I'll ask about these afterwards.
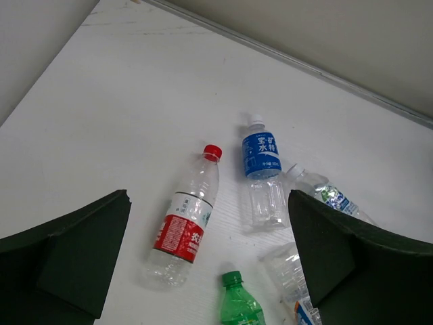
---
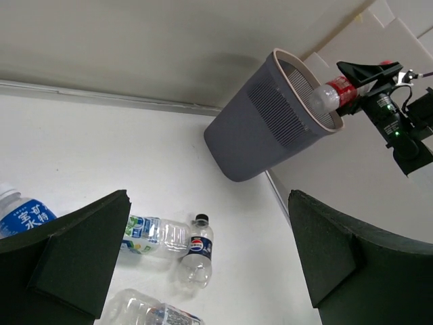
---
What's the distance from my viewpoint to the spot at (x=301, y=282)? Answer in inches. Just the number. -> 29.4
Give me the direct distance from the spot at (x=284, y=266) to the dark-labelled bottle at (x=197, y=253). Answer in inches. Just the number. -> 13.4
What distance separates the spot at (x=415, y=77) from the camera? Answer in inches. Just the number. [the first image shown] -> 23.6
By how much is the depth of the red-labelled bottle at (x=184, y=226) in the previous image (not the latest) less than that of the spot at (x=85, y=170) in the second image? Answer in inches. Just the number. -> 4.8
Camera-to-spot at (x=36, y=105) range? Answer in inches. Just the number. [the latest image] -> 19.8
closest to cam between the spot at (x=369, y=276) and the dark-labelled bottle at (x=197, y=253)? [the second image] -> spot at (x=369, y=276)
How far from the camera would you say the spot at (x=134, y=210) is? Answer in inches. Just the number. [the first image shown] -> 16.8
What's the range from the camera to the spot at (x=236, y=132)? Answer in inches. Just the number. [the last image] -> 27.7
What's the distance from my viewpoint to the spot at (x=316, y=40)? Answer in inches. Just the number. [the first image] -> 23.4
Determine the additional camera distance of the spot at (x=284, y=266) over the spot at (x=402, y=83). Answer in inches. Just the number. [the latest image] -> 6.6
